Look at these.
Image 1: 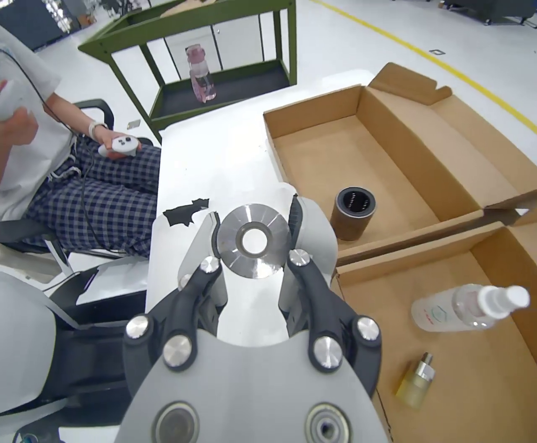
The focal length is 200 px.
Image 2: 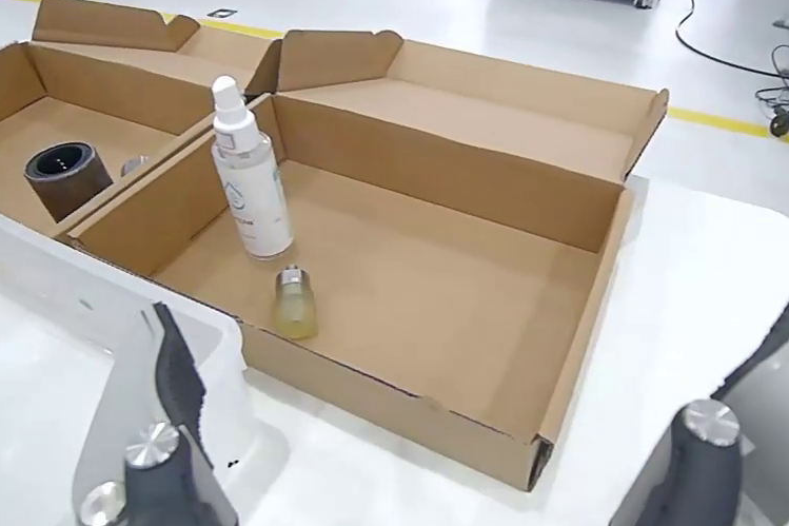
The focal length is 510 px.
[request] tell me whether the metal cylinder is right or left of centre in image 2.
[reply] left
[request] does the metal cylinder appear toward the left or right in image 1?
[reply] right
